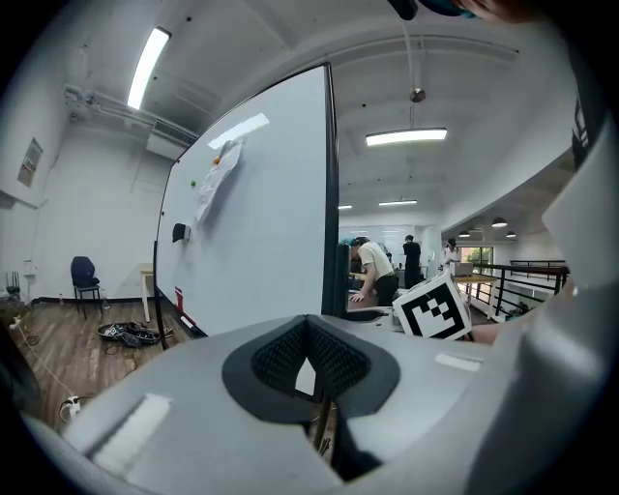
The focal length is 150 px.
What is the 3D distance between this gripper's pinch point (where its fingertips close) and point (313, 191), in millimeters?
203

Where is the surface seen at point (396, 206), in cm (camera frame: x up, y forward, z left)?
(141.4, 473.7, -319.9)

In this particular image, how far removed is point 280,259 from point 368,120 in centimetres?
332.3

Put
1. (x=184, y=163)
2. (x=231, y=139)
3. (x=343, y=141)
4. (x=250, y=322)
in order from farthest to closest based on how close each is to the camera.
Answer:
(x=343, y=141)
(x=184, y=163)
(x=231, y=139)
(x=250, y=322)

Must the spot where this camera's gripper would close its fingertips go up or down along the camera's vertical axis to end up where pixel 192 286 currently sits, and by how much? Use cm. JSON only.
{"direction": "down", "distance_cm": 9.6}

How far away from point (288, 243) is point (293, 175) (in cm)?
13.4

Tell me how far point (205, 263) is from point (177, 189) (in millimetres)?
587

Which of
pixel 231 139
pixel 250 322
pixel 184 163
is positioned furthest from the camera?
pixel 184 163

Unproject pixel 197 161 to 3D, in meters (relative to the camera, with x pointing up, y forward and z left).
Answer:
(0.377, 0.513, 0.495)

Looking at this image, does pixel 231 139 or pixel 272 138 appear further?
pixel 231 139

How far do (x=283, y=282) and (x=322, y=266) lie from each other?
0.276 feet

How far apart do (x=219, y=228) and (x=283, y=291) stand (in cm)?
26.6

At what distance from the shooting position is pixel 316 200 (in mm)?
245

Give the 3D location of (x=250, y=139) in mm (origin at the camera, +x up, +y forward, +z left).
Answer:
(301, 347, 161)

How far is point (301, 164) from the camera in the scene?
26.5 centimetres

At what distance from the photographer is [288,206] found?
271mm

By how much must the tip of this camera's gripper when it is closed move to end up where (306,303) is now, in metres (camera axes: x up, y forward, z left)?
(-0.047, 0.132, 0.011)

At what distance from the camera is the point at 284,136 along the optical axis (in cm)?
29.1

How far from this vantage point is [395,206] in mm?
4751

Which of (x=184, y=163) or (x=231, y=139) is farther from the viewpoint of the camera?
(x=184, y=163)

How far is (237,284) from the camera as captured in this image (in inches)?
12.74

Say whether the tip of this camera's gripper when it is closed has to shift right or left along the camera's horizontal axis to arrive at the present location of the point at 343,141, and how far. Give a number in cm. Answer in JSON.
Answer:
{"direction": "right", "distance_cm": 82.1}

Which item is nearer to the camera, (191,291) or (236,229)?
(236,229)

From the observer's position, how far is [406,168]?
11.558 feet

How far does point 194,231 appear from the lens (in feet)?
1.46

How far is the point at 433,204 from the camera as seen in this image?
13.584ft

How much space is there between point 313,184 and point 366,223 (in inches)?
213.53
